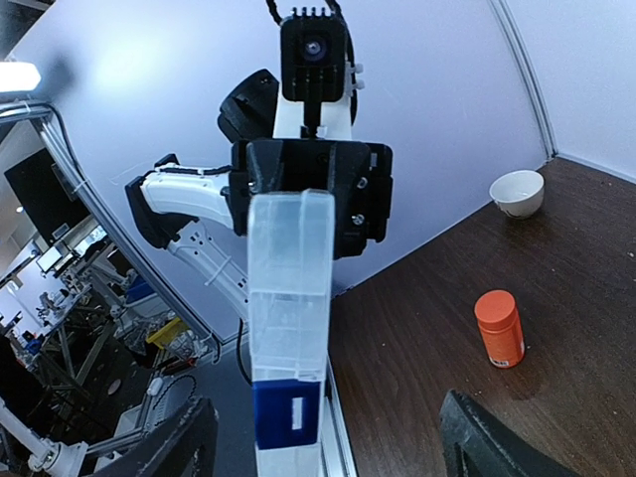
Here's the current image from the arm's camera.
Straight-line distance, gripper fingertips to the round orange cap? Roughly 13.2 in
